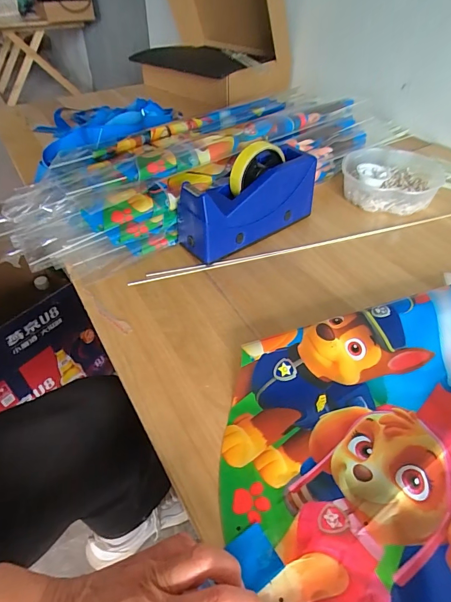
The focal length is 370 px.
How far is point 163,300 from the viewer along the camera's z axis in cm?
45.0

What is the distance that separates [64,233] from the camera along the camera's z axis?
500 millimetres

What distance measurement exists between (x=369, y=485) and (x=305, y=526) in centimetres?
6.2

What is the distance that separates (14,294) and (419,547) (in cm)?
96.6

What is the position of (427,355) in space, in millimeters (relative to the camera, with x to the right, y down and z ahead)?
(208, 56, 382)

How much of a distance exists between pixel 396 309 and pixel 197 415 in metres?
0.241

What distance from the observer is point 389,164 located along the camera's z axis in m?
0.644

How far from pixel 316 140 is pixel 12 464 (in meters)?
0.600

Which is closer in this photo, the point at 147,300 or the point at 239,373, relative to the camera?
the point at 239,373

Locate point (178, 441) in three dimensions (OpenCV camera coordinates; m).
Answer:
(-0.040, 0.122, 0.325)

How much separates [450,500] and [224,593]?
0.187 meters

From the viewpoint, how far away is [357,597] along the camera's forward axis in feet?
0.803

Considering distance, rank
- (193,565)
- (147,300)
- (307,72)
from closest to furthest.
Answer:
(193,565) < (147,300) < (307,72)

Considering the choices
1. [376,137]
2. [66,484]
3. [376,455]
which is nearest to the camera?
[376,455]

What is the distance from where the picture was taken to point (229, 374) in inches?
14.46

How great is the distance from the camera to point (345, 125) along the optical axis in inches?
25.45

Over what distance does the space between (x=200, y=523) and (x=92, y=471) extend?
0.423 feet

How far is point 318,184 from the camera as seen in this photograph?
0.667m

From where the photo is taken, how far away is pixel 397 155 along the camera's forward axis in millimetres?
637

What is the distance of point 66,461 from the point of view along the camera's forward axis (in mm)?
343

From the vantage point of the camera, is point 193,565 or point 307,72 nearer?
point 193,565

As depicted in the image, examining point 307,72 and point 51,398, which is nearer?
point 51,398

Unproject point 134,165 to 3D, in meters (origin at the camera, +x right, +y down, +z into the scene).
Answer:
(-0.116, -0.174, 0.473)
